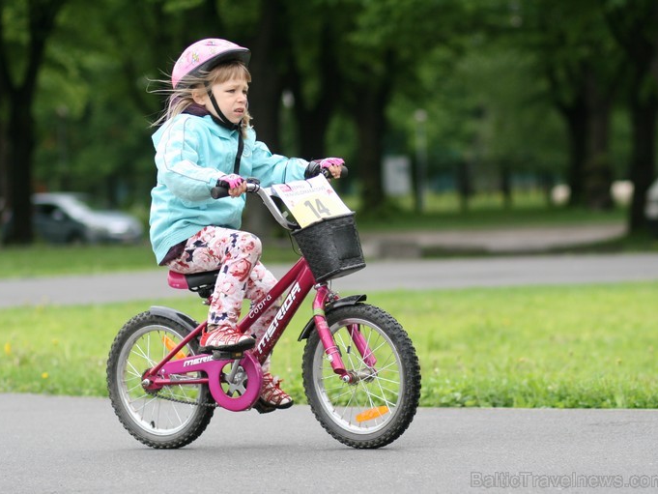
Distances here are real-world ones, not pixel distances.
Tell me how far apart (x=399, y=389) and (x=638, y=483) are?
3.74 ft

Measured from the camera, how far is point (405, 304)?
45.3 feet

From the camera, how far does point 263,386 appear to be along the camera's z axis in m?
6.07

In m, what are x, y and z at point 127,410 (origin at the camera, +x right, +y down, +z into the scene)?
(-1.01, 0.81, 6.50)

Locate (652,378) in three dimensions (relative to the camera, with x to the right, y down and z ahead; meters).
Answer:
(1.98, 0.80, 7.99)

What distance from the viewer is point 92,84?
175ft

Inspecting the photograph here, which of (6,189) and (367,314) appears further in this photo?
(6,189)

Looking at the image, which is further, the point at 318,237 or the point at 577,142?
the point at 577,142

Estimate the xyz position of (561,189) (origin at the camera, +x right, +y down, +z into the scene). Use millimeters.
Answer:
(12909, -3160, 72298)

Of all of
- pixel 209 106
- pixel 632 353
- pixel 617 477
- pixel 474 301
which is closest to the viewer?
pixel 617 477

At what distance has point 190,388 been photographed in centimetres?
635

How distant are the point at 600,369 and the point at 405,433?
254 cm

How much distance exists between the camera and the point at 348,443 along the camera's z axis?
590 cm

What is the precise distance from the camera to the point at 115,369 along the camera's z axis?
6.49 metres

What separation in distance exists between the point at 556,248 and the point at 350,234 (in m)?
20.8

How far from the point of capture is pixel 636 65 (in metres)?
27.2

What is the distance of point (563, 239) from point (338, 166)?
2603 cm

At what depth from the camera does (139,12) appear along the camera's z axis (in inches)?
1346

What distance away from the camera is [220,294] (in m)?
5.92

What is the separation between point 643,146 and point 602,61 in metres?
12.7

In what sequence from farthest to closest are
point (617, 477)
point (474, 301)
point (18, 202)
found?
point (18, 202), point (474, 301), point (617, 477)

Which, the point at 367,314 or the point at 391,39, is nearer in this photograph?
the point at 367,314

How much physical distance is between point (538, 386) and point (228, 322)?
2426 millimetres
